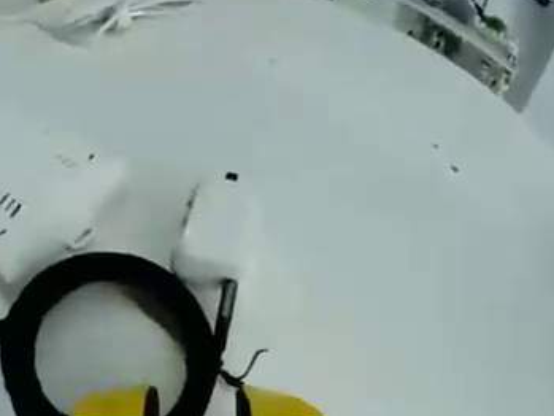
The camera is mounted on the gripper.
The spot at pixel column 35, row 10 — depth (centimeters)?
=> 40.2 centimetres.
Depth-wise, the spot at pixel column 356, row 70 or the spot at pixel column 348, row 415: which comes first?
=> The spot at pixel column 348, row 415.
Range to the spot at pixel column 410, row 121 (centimeters)?
=> 38.4 centimetres.
